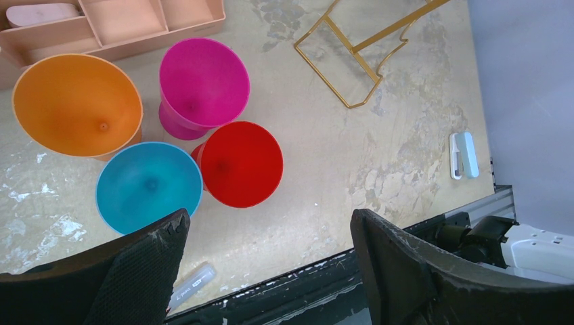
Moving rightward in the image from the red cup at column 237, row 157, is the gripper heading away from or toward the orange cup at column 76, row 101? away from
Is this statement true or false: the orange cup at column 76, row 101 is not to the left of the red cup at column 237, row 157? false
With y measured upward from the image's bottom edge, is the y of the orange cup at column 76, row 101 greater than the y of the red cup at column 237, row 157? yes
